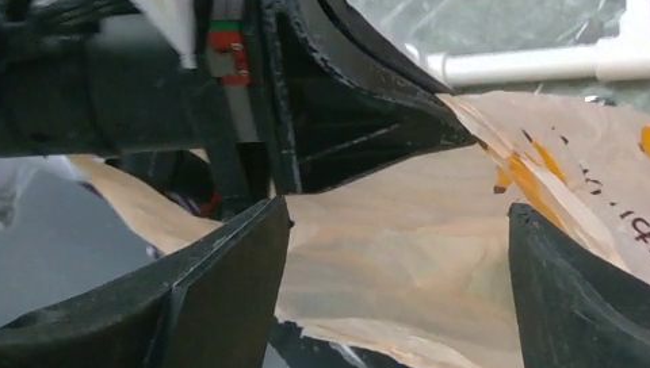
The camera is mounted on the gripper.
Quick check: how far is pixel 425,140 from pixel 188,317? Give it in mm.
Answer: 158
How far off is pixel 427,129 from pixel 187,288? Give it in mm.
Answer: 153
distance camera pixel 451,104
Give it in mm.
Answer: 224
If I'm looking through this camera, how far away is pixel 427,129? Give it in mm.
Answer: 228
